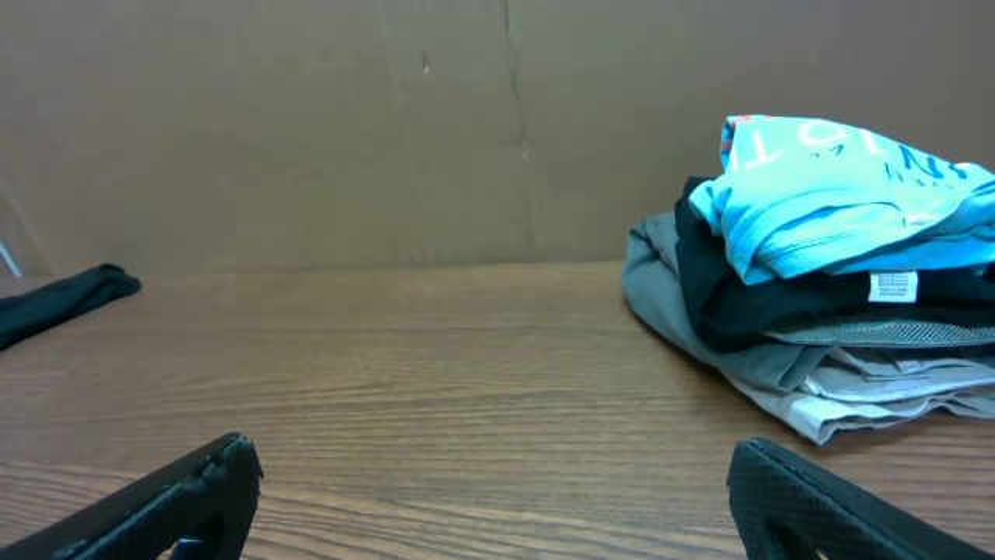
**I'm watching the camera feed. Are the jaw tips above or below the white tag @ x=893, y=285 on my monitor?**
below

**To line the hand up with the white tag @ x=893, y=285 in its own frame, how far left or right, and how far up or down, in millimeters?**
238 millimetres to the right; 57 millimetres down

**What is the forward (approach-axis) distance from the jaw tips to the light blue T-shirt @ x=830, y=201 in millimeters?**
242 millimetres

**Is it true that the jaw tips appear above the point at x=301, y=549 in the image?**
yes

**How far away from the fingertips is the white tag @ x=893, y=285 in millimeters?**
316 millimetres

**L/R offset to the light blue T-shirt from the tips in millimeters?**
215 millimetres to the right

